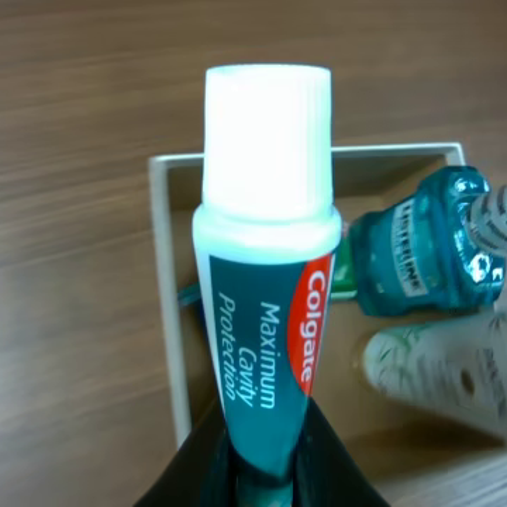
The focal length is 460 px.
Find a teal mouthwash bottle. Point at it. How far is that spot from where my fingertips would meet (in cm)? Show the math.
Where the fingertips would meet: pixel (263, 416), depth ≈ 9.5 cm
Teal mouthwash bottle: pixel (431, 245), depth ≈ 24.5 cm
Forward = object depth - fingertip depth = 24.5 - 9.5 = 15.0 cm
Right of the fingertips ≈ 8.9 cm
Down from the fingertips ≈ -3.8 cm
Distance = sqrt(forward^2 + right^2 + down^2) = sqrt(15.0^2 + 8.9^2 + (-3.8)^2) = 17.9 cm
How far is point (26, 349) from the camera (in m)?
0.298
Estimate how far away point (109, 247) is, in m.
0.323
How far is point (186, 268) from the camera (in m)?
0.325
